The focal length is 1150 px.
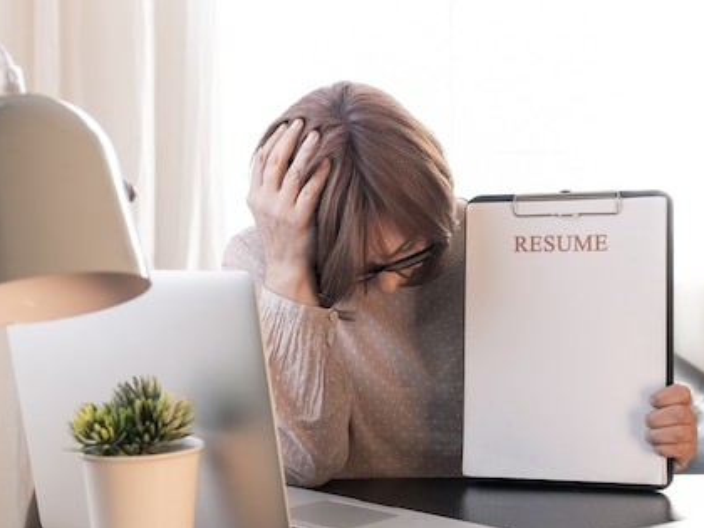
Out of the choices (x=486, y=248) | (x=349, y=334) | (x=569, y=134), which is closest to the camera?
(x=486, y=248)

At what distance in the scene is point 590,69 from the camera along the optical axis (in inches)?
79.8

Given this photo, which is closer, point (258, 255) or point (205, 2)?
point (258, 255)

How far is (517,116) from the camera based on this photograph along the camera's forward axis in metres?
2.05

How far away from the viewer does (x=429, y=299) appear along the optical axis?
1596 mm

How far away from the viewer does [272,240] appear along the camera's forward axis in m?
1.40

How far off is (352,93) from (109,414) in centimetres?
73

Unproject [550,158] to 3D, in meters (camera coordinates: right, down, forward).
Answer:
(0.35, -0.19, 2.04)

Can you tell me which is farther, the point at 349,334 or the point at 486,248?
the point at 349,334

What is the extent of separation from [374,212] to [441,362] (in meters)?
0.30

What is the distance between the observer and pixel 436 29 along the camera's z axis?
208 centimetres

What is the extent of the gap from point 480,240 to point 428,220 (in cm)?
11

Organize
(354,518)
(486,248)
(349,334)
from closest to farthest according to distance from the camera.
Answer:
(354,518) → (486,248) → (349,334)

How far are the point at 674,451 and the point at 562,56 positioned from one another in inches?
41.0

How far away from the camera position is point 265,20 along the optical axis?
7.05ft

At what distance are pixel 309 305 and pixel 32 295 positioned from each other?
2.27ft

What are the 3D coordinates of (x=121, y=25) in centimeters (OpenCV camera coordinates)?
(-41, -43, 211)

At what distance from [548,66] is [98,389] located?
1.32 meters

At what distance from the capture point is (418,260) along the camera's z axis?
1.42 m

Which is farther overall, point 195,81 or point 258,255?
point 195,81

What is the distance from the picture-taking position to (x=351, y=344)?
1.57 m

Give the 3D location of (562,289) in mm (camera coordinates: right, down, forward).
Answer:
(224, 27, 1219)

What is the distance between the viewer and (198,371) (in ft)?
2.76
